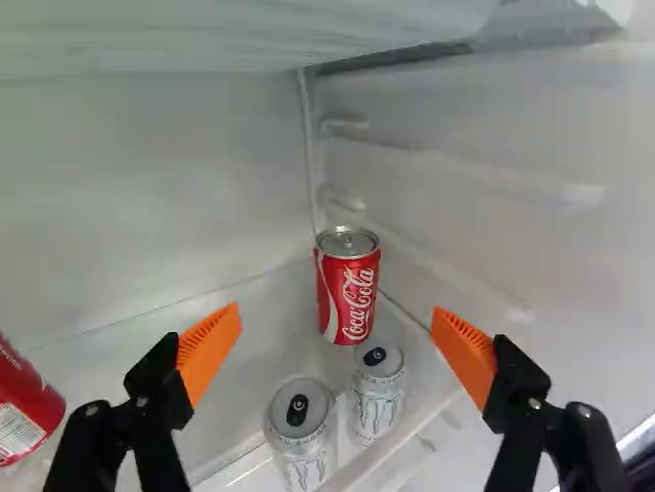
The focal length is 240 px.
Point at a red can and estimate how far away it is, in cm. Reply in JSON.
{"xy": [346, 251], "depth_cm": 19.0}
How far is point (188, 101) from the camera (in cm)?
24.2
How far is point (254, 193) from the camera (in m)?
0.306
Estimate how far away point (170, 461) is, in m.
0.080
